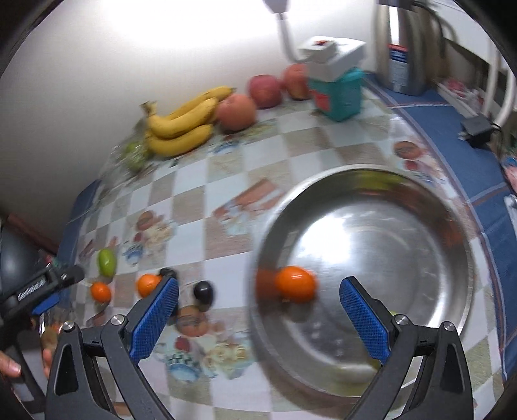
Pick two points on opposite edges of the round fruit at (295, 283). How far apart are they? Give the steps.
Real size ≈ 2.9 cm
Edge pixels: (289, 299), (302, 268)
Size in pixels = √((302 - 289)² + (299 - 268)²) = 34 px
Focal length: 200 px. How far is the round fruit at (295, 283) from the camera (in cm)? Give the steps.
Distance = focal length × real size / size in pixels = 200 × 2.9 / 34 = 17.1 cm
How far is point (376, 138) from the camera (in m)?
0.237
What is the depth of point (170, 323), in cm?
20.8
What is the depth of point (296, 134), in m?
0.285
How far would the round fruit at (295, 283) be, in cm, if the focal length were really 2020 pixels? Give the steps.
Distance = focal length × real size / size in pixels = 2020 × 2.9 / 34 = 172.3 cm
